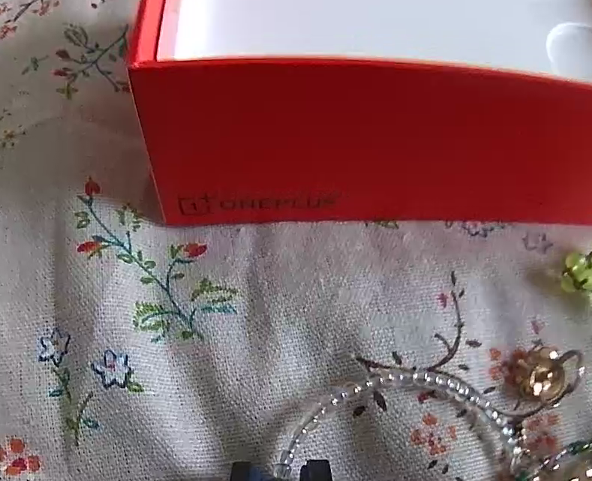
> What's the depth of point <424, 76> in this frame, in cm?
About 10.8 centimetres.
> How much farther off is point <505, 37> than point <496, 416>, in cm?
About 2.2 centimetres.
> What is the direct line distance between point <319, 350> and point <424, 76>, in cm?
It's about 6.9 centimetres.
> Work out how far point <70, 264> is from the camera's viewpoint. Measure in cm.
Looks like 13.5 centimetres.
> Work out how far point <319, 350> is from the camera's viewpoint. Measure in cm.
Point <319, 350> sits about 13.2 centimetres away.
> Tell me the distance between the camera and point <71, 322>. Measure in cm.
It's about 12.7 centimetres away.
